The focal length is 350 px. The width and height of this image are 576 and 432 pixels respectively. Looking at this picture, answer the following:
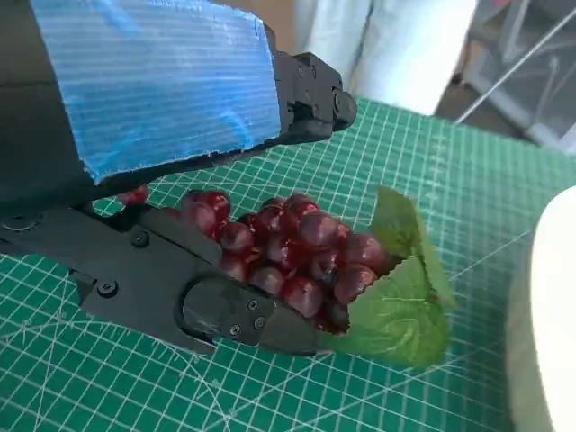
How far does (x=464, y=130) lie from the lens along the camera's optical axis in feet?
1.076

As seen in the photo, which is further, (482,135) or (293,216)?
(482,135)

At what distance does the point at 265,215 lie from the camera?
180 mm

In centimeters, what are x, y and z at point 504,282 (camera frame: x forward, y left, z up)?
(22.9, -14.3, -4.2)

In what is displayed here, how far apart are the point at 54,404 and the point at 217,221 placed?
0.373 feet

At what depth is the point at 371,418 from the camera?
17.1 cm

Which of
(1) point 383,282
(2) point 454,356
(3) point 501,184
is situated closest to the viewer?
(1) point 383,282

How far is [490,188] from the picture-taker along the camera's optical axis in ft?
0.927

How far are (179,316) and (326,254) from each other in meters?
0.086

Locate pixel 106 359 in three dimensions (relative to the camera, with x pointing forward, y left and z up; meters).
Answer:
(0.178, 0.091, -0.072)

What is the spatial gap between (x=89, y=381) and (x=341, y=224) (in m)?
0.145

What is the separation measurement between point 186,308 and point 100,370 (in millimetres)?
118

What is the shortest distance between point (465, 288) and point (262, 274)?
138 millimetres

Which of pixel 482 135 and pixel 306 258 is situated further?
pixel 482 135

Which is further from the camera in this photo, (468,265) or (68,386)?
(468,265)

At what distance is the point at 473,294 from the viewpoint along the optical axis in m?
0.221

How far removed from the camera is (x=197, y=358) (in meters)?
0.182

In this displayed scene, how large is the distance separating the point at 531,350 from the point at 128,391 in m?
0.185

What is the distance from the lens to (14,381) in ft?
0.551

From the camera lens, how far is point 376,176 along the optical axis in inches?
10.93

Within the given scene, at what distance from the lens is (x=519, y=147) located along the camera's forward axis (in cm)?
31.9

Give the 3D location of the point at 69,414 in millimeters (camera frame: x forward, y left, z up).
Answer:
(161, 100, -91)

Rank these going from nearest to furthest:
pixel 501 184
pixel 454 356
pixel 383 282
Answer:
pixel 383 282 → pixel 454 356 → pixel 501 184
